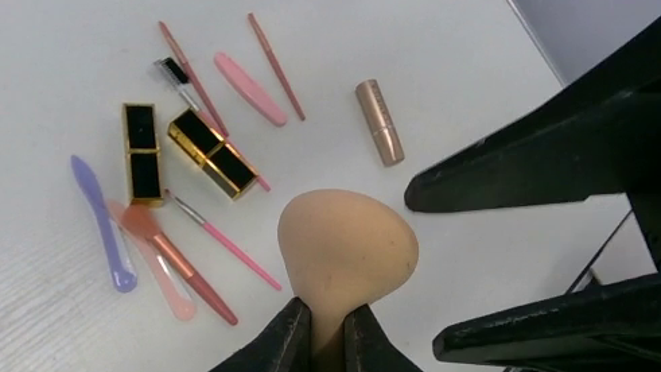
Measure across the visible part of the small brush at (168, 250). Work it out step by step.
Real size ≈ 11.6 cm
Edges: (126, 208), (238, 320)
Size in pixels = sqrt((238 - 126)^2 + (320 - 208)^2) = 158 px
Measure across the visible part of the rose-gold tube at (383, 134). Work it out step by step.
Real size ≈ 7.9 cm
Edges: (364, 83), (395, 163)
Size in pixels = sqrt((395 - 364)^2 + (163 - 83)^2) = 86 px
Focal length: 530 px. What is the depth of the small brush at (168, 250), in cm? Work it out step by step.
Distance from the camera = focal length * real size / size in pixels = 530 * 11.6 / 158 = 38.9 cm
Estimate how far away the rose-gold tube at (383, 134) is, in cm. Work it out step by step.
Distance from the camera = focal length * real size / size in pixels = 530 * 7.9 / 86 = 48.7 cm
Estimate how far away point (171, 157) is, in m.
0.41
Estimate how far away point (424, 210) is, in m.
0.15
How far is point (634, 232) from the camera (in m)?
0.63
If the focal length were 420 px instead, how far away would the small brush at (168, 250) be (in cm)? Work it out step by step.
Distance from the camera = focal length * real size / size in pixels = 420 * 11.6 / 158 = 30.8 cm
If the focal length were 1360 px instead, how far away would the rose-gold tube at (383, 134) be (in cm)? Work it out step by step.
Distance from the camera = focal length * real size / size in pixels = 1360 * 7.9 / 86 = 124.9 cm
